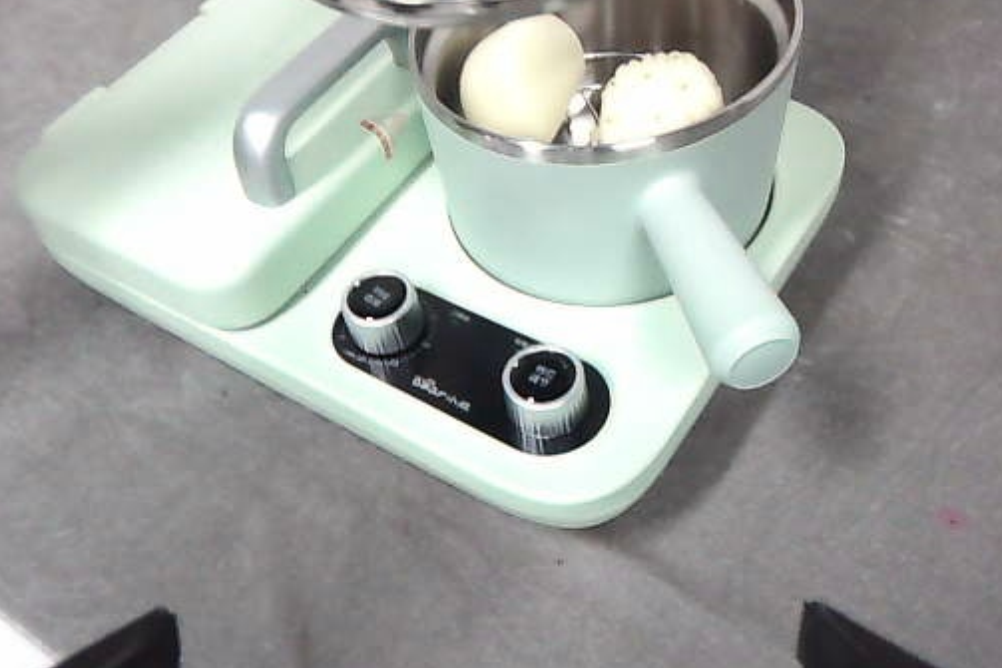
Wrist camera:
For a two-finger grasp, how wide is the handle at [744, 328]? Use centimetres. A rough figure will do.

Probably around 3 centimetres.

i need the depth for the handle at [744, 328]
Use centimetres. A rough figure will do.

Looks like 29 centimetres.

